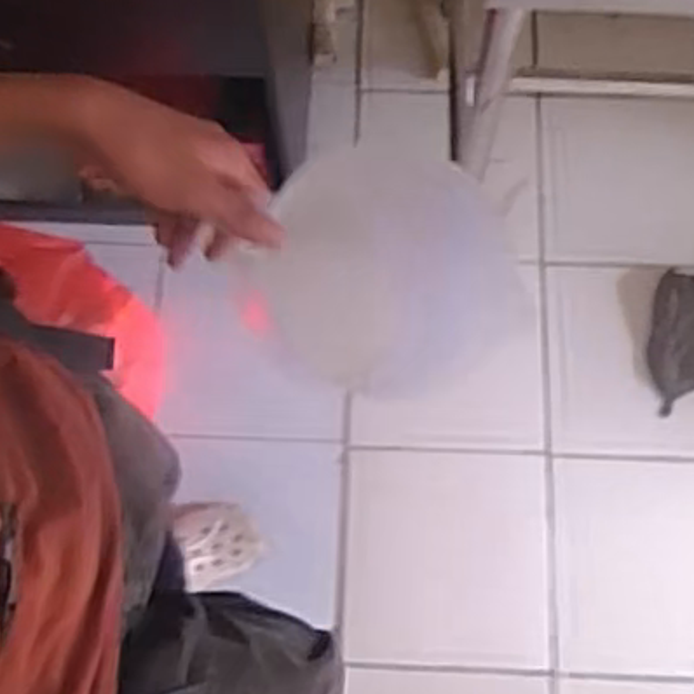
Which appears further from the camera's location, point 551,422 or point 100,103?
point 551,422

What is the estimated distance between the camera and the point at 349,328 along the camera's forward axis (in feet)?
5.414

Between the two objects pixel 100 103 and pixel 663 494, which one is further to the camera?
pixel 663 494

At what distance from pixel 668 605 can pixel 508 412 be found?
13.90 inches

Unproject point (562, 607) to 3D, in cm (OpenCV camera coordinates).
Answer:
(31.2, 37.0, 152.2)

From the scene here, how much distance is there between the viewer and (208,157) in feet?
1.876

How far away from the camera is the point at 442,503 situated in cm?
156.1

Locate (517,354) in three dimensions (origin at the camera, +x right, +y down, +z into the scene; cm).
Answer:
(26.9, 0.9, 161.2)

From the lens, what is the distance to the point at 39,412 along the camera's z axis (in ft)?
1.990

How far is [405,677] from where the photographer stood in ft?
4.915

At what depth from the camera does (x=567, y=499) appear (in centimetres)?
155.3

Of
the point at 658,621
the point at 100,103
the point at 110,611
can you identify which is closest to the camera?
the point at 100,103

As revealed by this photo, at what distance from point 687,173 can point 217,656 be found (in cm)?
114.9

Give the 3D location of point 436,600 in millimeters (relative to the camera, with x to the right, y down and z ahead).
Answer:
(131, 361, 1529)

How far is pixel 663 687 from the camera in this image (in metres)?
1.492

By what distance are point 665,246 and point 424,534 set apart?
0.586 metres

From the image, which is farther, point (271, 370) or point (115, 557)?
point (271, 370)

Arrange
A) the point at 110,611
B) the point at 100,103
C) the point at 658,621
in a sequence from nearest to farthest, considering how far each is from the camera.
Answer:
1. the point at 100,103
2. the point at 110,611
3. the point at 658,621

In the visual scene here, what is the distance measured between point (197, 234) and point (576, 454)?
1033 millimetres

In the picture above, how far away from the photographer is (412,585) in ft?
5.034

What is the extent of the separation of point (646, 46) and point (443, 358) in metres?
0.569

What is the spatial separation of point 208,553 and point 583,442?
1.887ft

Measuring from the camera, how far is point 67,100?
53.3 cm
